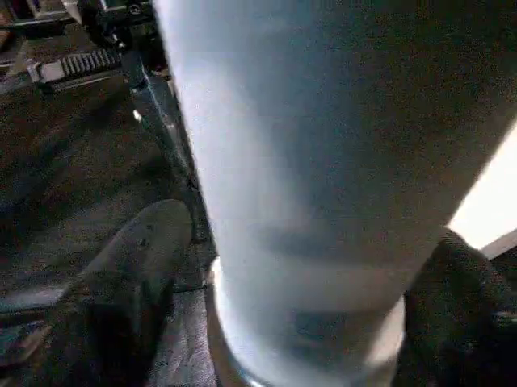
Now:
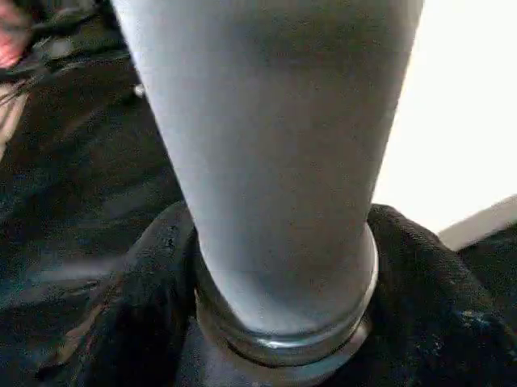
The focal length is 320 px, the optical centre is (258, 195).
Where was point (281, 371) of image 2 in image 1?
out of view
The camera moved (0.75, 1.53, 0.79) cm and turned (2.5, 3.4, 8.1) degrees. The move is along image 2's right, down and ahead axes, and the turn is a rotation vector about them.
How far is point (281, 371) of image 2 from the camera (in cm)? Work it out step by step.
Same point in image 1: out of view, so can't triangulate
Depth by eye ≈ 8.3 cm
